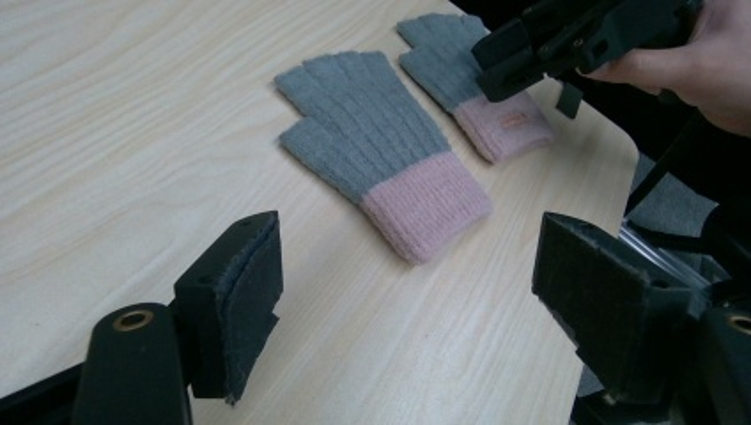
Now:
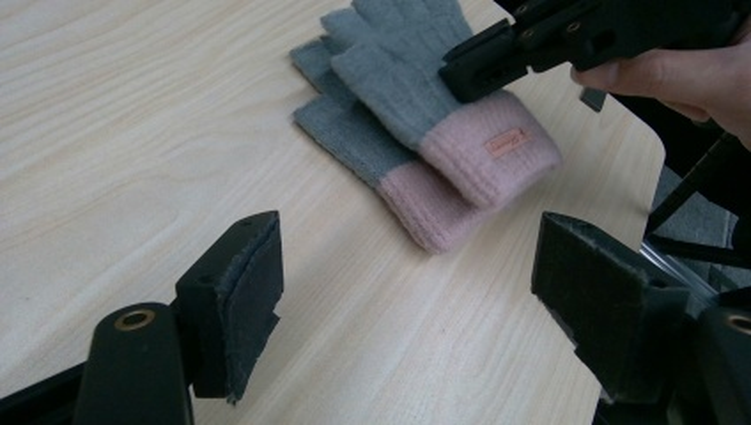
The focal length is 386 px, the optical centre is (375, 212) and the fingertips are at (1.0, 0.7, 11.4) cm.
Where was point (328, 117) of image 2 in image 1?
[312, 139]
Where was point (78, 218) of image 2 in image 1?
[81, 247]
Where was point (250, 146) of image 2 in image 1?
[240, 170]
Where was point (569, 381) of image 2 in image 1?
[547, 379]
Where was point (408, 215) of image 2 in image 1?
[389, 229]
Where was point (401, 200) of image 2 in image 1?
[382, 216]
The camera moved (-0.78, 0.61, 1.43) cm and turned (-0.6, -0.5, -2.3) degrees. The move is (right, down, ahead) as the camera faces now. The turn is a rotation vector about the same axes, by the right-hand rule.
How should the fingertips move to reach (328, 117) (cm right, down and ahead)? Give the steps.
Match in image 1: (312, 139)
Lens distortion: small
Corrected for the turn = (312, 139) rotated by (0.6, 0.5, 2.3) degrees = (318, 133)
Shift in y = 133 − 117 = 16 px
Pixels from centre = 133 − 212 = -79 px
Depth = (focal length × move down − pixels from centre × move ahead) ÷ shift = (386 × 0.61 − (-79) × 1.43) ÷ 16 = (235.46 − (-112.97)) ÷ 16 = 348.43 ÷ 16 = 21.8 cm
Right of the camera = (x − centre x) × depth ÷ focal length = (328 − 375) × 21.8 ÷ 386 = -2.7 cm
Down from the camera = (y − centre y) × depth ÷ focal length = (117 − 212) × 21.8 ÷ 386 = -5.4 cm
From the fingertips = (right, down, depth) − fingertips = (-2.7, -5.4, 21.8) − (1.0, 0.7, 11.4) = (-3.7, -6.1, 10.4) cm
Between the fingers? no
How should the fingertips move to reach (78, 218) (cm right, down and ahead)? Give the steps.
Match in image 1: (81, 247)
Lens distortion: small
Corrected for the turn = (81, 247) rotated by (0.6, 0.5, 2.3) degrees = (85, 231)
Shift in y = 231 − 218 = 13 px
Pixels from centre = 231 − 212 = 19 px
Depth = (focal length × move down − pixels from centre × move ahead) ÷ shift = (386 × 0.61 − 19 × 1.43) ÷ 13 = (235.46 − 27.17) ÷ 13 = 208.29 ÷ 13 = 16.0 cm
Right of the camera ≈ -12.5 cm
Down from the camera ≈ 0.2 cm
From the fingertips = (right, down, depth) − fingertips = (-12.5, 0.2, 16.0) − (1.0, 0.7, 11.4) = (-13.5, -0.5, 4.6) cm
Between the fingers? no
